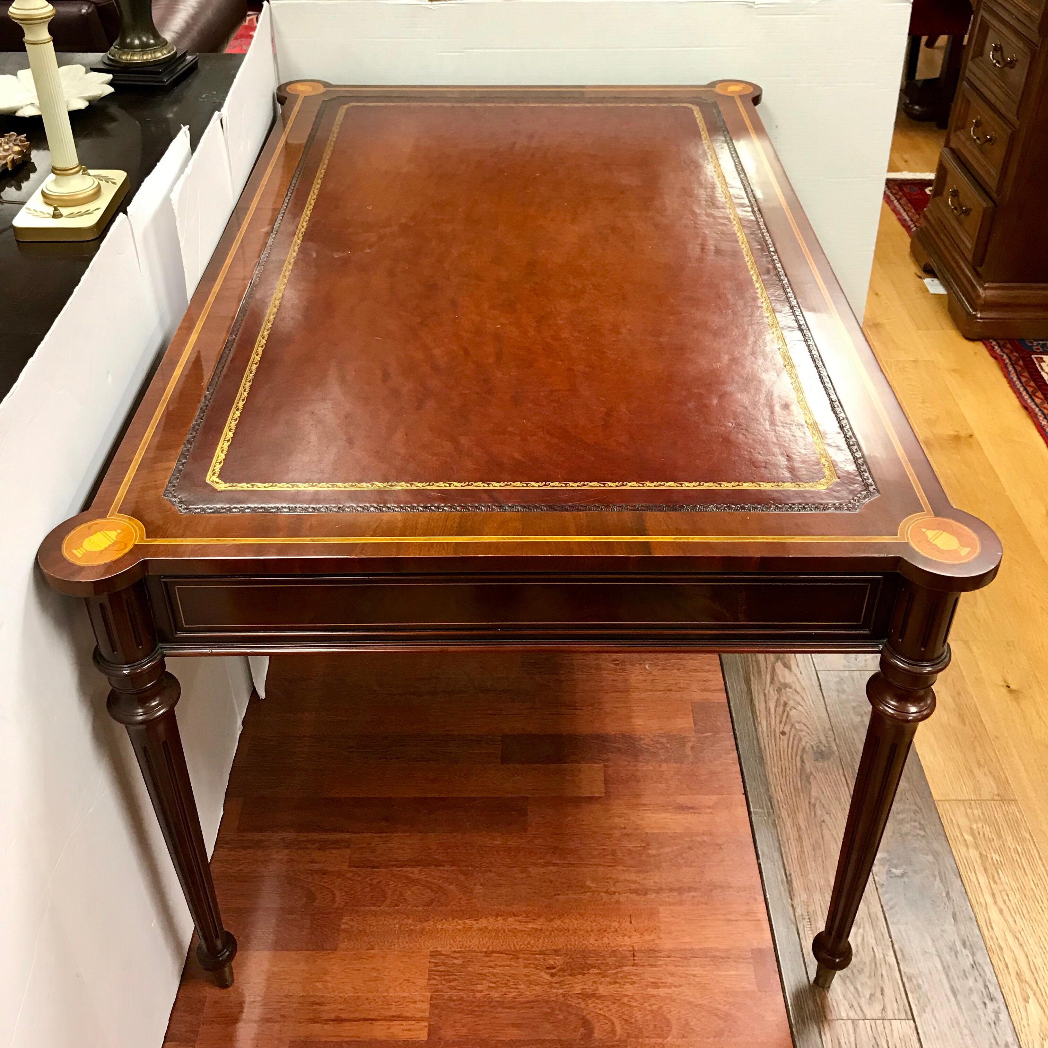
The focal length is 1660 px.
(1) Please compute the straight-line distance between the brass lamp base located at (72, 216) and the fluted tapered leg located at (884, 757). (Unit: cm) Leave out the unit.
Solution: 122.5
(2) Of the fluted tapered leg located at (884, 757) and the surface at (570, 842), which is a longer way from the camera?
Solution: surface at (570, 842)
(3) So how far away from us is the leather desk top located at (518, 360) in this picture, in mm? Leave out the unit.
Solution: 2096
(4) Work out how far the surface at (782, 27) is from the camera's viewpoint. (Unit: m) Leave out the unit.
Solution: 2.843
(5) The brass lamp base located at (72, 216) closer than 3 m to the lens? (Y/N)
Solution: Y
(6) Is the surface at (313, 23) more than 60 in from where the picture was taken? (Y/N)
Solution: Y
